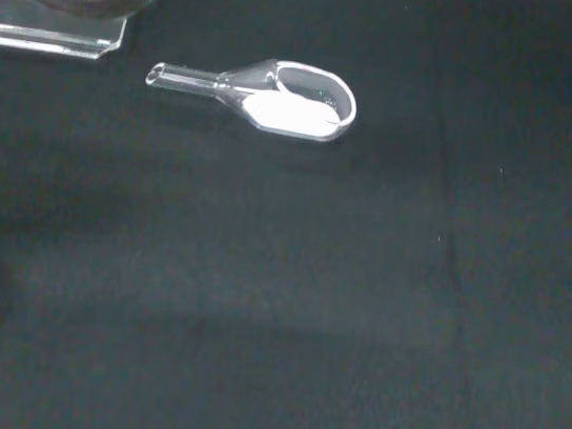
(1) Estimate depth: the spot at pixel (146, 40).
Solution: 35.3 cm
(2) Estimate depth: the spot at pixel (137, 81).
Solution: 33.8 cm
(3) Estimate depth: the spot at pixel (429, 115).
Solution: 35.6 cm
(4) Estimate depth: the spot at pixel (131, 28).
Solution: 35.5 cm
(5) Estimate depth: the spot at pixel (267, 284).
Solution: 29.0 cm
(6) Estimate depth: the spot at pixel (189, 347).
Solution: 27.0 cm
